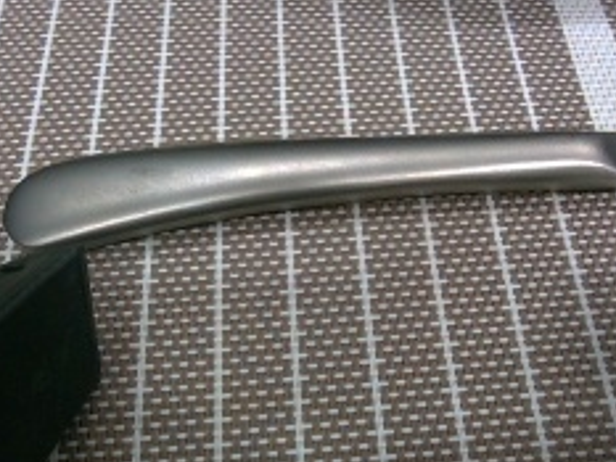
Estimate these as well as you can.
Q1. Need to know if pixel 315,114 is further from the camera than the placemat at 292,370.
A1. Yes

Q2. Need to know if pixel 421,399 is further from the camera than pixel 144,3.
A2. No

Q3. Need to know if pixel 585,450 is further from the camera than pixel 83,138.
A3. No

Q4. Range to the dull steel knife at 448,172 (cm)?
A4. 10.6 cm

Q5. What's the camera depth reading for pixel 199,326 (cm)?
A5. 9.8 cm

Q6. What distance is pixel 196,241 from the camera at (cm)?
A6. 10.5 cm

